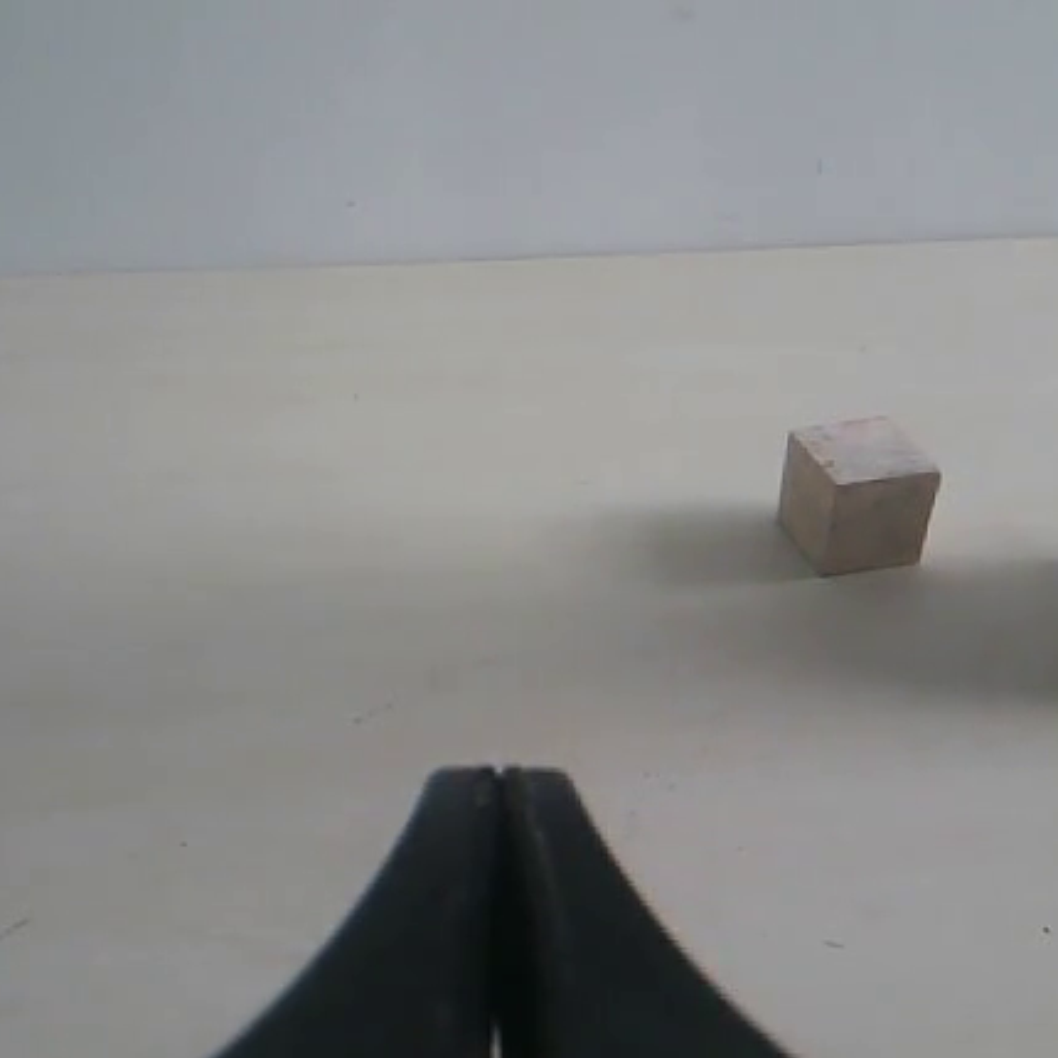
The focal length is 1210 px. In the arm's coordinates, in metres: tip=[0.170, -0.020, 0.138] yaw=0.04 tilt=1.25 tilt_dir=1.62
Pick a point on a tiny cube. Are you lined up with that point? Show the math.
Tiny cube: at (859, 488)
Spot straight below the gripper: below the image
Offset right in the image ~ 0.119 m
Offset up in the image ~ 0.260 m
Image right, in the arm's axes = (cos(yaw), sin(yaw)) = (cos(0.04), sin(0.04)) = (0.999, 0.040)
Image up, in the arm's axes = (-sin(yaw), cos(yaw)) = (-0.040, 0.999)
Move = offset right * image right + offset up * image up = 0.119 * (0.999, 0.040) + 0.260 * (-0.040, 0.999) = (0.108, 0.265) m
Target = tip + move = (0.170, -0.020) + (0.108, 0.265) = (0.278, 0.245) m
Length of the move = sqrt(0.108**2 + 0.265**2) = 0.286 m
Lined up (within 0.02 m)? 0.286 >= 0.02, so no
